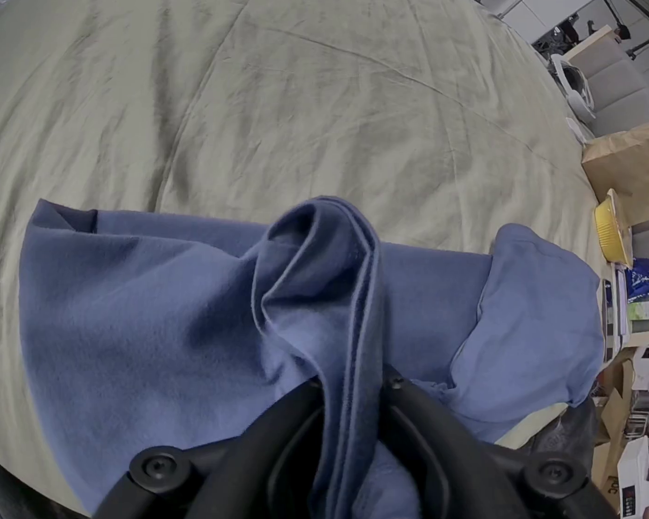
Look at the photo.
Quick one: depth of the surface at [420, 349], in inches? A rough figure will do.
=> around 6 inches
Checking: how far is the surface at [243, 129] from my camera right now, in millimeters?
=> around 144 millimeters
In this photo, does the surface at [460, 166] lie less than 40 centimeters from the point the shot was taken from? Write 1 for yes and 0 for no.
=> 1
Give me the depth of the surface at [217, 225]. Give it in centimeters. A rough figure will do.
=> around 12 centimeters
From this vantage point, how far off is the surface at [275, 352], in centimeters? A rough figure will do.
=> around 11 centimeters
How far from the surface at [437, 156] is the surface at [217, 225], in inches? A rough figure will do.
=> around 7 inches
